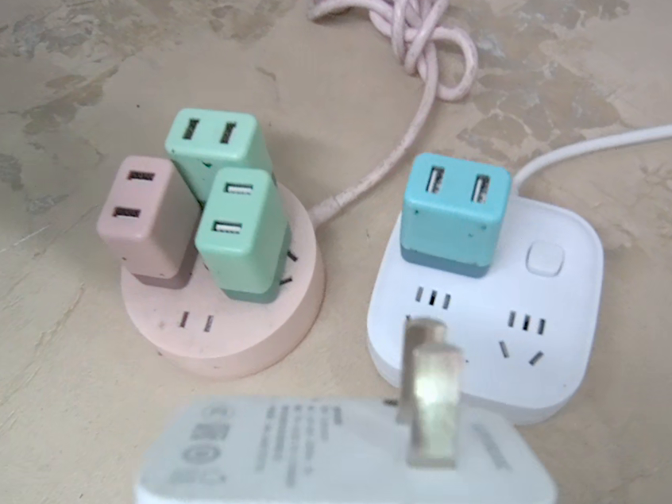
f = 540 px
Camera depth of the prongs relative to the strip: closer.
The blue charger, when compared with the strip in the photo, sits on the left.
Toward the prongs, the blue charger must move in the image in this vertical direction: down.
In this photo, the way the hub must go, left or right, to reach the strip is right.
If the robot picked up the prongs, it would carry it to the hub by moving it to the left in the frame.
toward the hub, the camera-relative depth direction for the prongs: farther
